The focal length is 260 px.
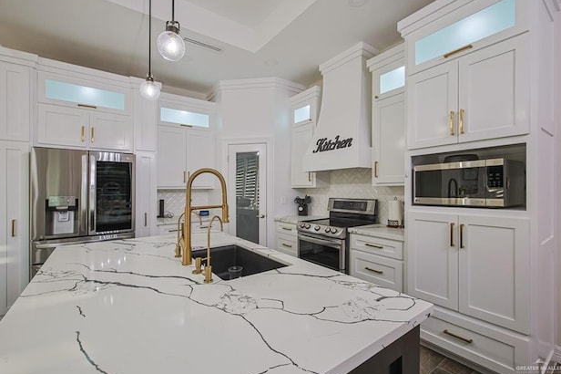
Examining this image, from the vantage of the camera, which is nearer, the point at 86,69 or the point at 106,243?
the point at 106,243

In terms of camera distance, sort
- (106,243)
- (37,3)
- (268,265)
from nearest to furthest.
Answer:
(268,265) → (106,243) → (37,3)

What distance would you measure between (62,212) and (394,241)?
329cm

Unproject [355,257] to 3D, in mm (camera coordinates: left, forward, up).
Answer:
(-760, 2639, -715)

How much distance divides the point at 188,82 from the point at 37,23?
178cm

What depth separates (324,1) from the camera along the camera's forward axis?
229cm

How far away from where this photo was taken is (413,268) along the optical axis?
216 centimetres

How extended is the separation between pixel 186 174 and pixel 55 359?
3.43 m

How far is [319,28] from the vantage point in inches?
105

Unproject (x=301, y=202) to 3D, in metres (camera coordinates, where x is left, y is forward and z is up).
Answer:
(-0.33, 4.00, -0.24)

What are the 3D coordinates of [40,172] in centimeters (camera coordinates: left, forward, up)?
(240, 256, 14)

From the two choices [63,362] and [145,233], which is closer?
[63,362]

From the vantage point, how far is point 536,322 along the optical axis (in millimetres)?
1645

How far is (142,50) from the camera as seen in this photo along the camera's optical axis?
306cm

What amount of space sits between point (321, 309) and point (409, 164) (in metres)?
1.75

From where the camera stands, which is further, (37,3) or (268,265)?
(37,3)

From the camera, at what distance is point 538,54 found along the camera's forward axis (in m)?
1.64

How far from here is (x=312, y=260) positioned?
310 centimetres

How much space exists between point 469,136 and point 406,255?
1044 millimetres

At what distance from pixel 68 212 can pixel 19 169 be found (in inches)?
24.2

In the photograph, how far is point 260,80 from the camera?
3.82m

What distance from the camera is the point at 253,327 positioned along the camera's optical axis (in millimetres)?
756

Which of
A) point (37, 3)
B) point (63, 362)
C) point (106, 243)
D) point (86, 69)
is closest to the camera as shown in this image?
point (63, 362)
